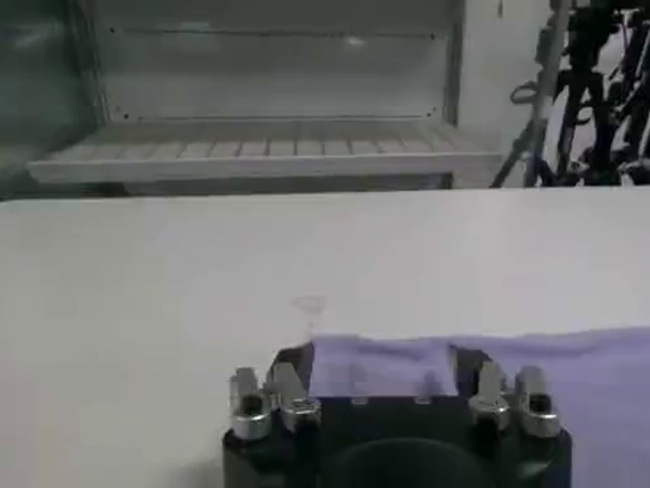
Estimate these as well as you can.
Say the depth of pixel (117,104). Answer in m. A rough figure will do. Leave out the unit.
1.13
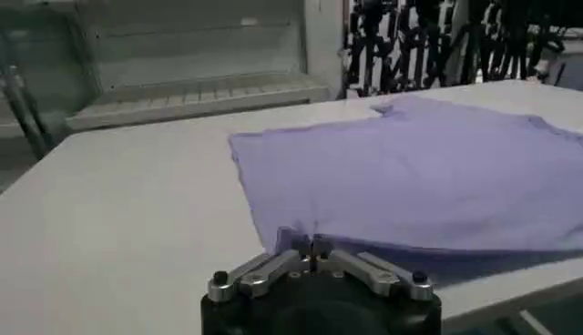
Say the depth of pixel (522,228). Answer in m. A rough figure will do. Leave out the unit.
0.32
